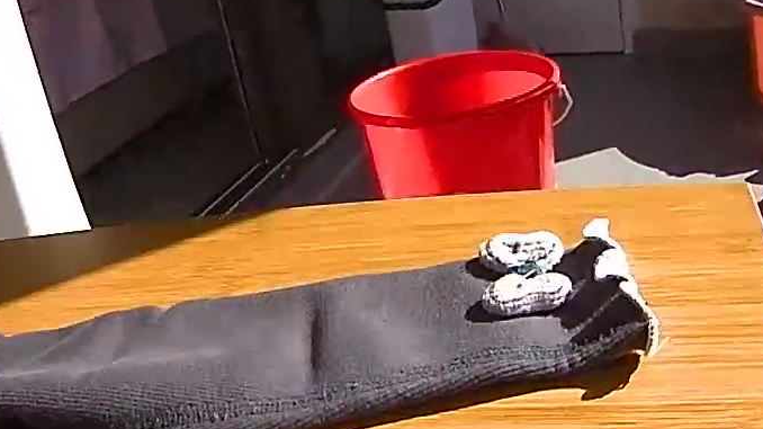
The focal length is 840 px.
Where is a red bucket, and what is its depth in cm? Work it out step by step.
Pixel: (456, 123)
Edge pixels: (358, 129), (565, 114)
Apparent span = √((565 − 358)² + (129 − 114)²) = 208 px
Actual span ≈ 32.0 cm
Distance = focal length × actual span ÷ apparent span = 840 × 32.0 ÷ 208 = 129.2 cm
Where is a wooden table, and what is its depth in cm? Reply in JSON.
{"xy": [727, 428], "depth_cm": 26.8}
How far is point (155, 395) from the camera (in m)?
0.308
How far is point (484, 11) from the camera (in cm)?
237.2
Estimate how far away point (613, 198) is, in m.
0.417
